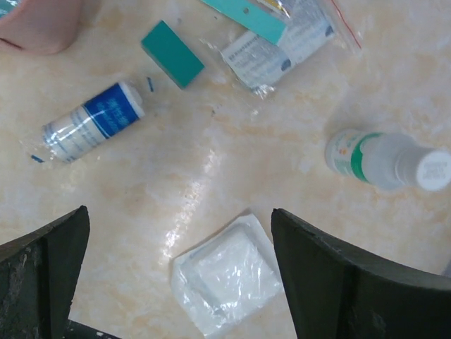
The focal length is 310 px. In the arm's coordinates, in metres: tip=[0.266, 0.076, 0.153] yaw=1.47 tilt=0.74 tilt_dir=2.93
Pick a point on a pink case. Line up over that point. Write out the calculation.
Pink case: pixel (36, 30)
Spot straight below the gripper: (166, 172)
Error right in the picture ≈ -0.088 m
Error up in the picture ≈ 0.106 m
Picture right, in the arm's axes = (cos(yaw), sin(yaw)) = (cos(1.47), sin(1.47)) = (0.101, 0.995)
Picture up, in the arm's axes = (-sin(yaw), cos(yaw)) = (-0.995, 0.101)
Move = error right × picture right + error up × picture up = -0.088 × (0.101, 0.995) + 0.106 × (-0.995, 0.101) = (-0.114, -0.077) m
Goal = tip + move = (0.266, 0.076) + (-0.114, -0.077) = (0.152, -0.001) m
Distance to move = √((-0.114)² + (-0.077)²) = 0.138 m
Lined up already (within 0.02 m)? 0.138 ≥ 0.02, so no
